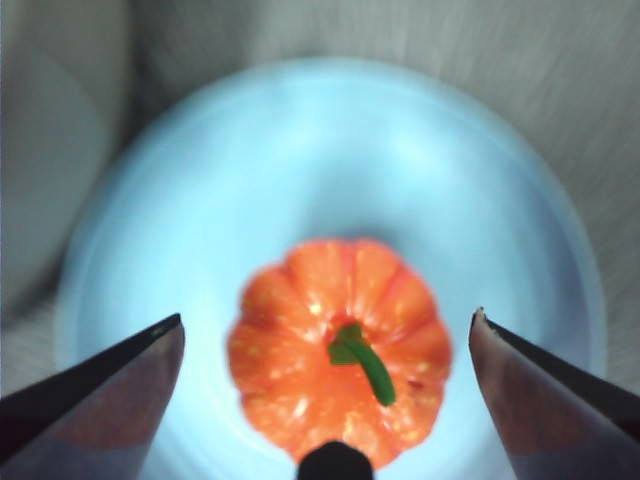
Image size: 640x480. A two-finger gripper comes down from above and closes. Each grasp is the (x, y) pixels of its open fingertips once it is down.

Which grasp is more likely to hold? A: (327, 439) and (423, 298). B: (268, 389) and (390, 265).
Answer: A

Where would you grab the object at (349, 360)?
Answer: [[330, 403], [400, 319]]

